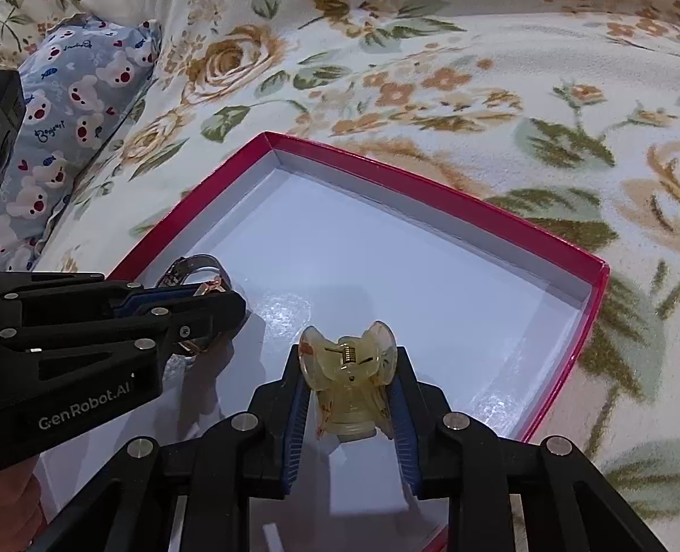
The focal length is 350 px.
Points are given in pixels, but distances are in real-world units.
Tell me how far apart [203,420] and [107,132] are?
0.596m

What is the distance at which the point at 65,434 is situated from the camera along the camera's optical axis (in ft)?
0.213

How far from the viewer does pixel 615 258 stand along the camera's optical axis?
0.121 metres

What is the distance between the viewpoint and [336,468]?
0.117 metres

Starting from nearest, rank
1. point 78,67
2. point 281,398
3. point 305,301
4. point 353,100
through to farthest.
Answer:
point 281,398 → point 305,301 → point 353,100 → point 78,67

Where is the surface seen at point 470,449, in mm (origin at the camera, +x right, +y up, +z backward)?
(30, -40, -69)

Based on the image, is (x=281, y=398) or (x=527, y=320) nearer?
(x=281, y=398)

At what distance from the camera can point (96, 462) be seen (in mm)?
142

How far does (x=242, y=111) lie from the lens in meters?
0.338

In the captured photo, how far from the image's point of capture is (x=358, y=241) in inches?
6.82

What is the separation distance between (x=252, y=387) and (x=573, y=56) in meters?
0.323

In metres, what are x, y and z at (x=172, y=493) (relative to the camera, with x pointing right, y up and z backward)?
(-0.038, -0.050, -0.062)

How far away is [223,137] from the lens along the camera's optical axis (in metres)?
0.324

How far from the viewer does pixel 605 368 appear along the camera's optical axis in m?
0.103

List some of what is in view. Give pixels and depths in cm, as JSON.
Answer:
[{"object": "bear-print pillow", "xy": [68, 103], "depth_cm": 39.9}]

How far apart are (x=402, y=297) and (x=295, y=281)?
0.054 meters

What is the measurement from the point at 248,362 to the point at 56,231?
49.7 centimetres

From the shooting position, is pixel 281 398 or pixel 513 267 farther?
pixel 513 267
